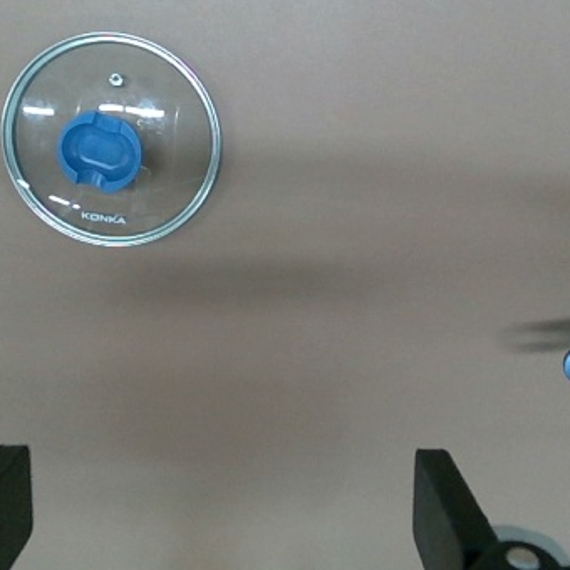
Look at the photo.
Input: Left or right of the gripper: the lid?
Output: left
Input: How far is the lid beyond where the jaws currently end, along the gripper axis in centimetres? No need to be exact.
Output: 31 centimeters
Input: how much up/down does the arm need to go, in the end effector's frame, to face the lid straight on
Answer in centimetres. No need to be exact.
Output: 10 centimeters up
